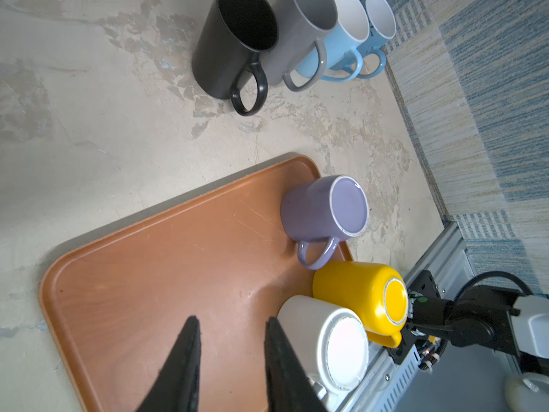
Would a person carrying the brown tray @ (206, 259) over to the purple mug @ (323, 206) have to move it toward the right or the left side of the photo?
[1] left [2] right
[2]
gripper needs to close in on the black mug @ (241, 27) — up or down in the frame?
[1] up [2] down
[1]
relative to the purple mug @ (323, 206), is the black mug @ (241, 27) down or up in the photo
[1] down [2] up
[2]
